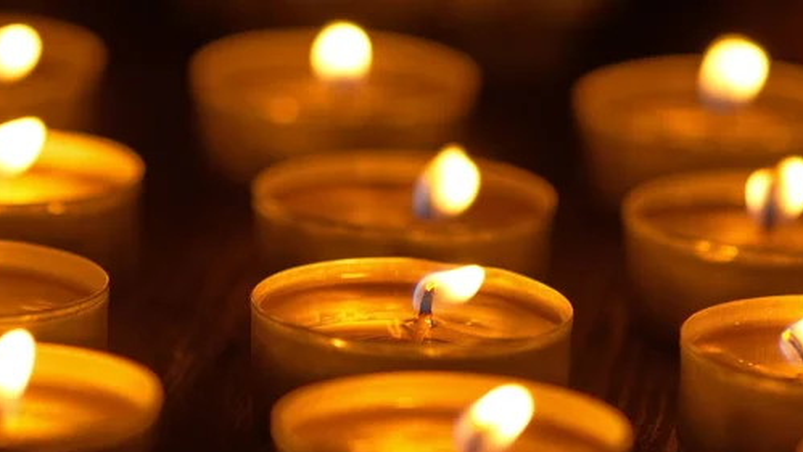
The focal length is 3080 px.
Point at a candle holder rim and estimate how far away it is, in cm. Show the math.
Location: (409, 348)
Edges: (251, 299), (570, 319)
Apparent size = √((570 − 251)² + (319 − 299)²) = 320 px
Real size ≈ 3.8 cm
Depth = focal length × real size ÷ apparent size = 3080 × 3.8 ÷ 320 = 36.6 cm
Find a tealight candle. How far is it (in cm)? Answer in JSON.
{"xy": [461, 446], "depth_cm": 32.7}
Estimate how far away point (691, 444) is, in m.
0.357
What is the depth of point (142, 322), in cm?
39.4
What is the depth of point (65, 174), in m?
0.426
